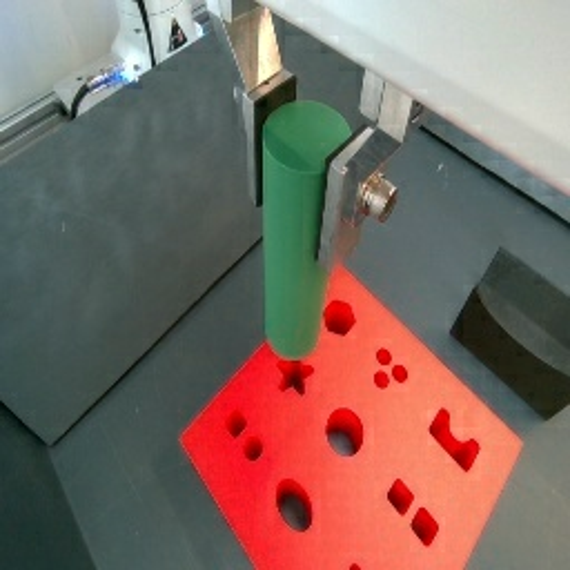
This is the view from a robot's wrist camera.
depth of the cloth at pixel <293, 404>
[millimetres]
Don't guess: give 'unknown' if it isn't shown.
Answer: unknown
